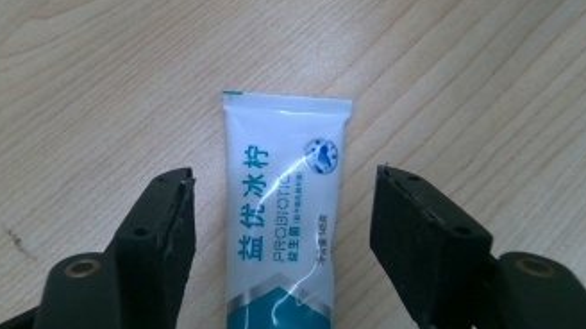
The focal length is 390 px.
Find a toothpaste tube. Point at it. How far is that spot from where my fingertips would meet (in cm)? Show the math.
Where the fingertips would meet: at (278, 201), depth ≈ 11.4 cm
Toothpaste tube: at (284, 129), depth ≈ 13.6 cm
Forward = object depth - fingertip depth = 13.6 - 11.4 = 2.2 cm
Right of the fingertips ≈ 0.4 cm
Down from the fingertips ≈ -2.3 cm
Straight-line distance = √(forward² + right² + down²) = √(2.2² + 0.4² + (-2.3)²) = 3.2 cm
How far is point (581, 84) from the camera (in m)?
0.142
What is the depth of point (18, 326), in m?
0.065
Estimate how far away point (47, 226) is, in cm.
14.9
